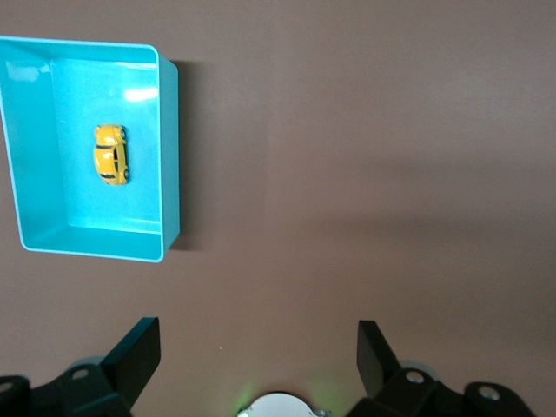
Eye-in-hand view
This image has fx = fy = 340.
Prompt: Length of the car located at x=111, y=155 (longest side) (centimetres)? No need to be exact. Answer in a sentence.
Response: I'd say 10 centimeters.

Prompt: Length of the straight line joining the bin located at x=171, y=156 and the car located at x=111, y=155 (centimetres)? No need to be exact. Tell me briefly.
Response: Straight line: 11 centimeters.

Prompt: Depth to the bin located at x=171, y=156, please. Answer in centimetres. No need to be exact. Answer in a sentence.
Response: The camera is 55 centimeters from the bin located at x=171, y=156.

Prompt: camera to the car located at x=111, y=155 distance pls
Answer in centimetres. No need to be exact. Tell me briefly.
Response: Approximately 57 centimeters.

